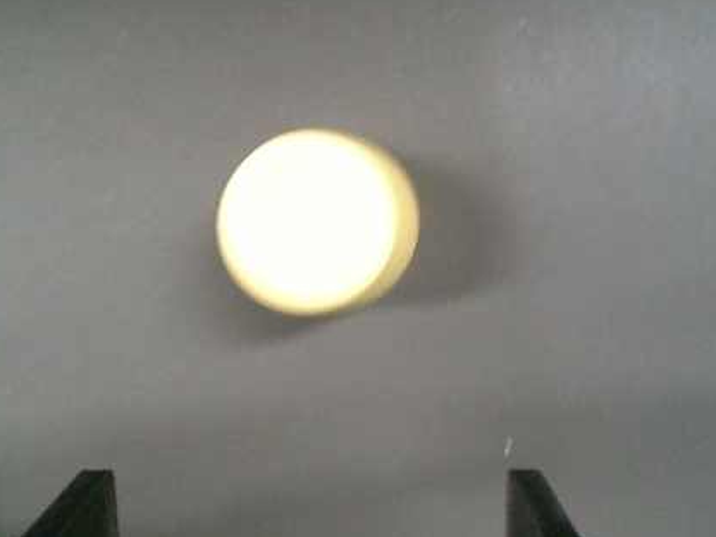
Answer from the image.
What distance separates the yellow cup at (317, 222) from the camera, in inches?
about 8.4in
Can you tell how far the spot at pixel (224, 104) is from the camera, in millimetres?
about 293mm
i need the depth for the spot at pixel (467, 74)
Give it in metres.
about 0.291m
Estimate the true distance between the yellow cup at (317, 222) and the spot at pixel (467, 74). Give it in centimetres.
about 12.1cm
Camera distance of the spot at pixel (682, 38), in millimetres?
about 289mm
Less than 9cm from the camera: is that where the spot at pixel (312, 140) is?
no
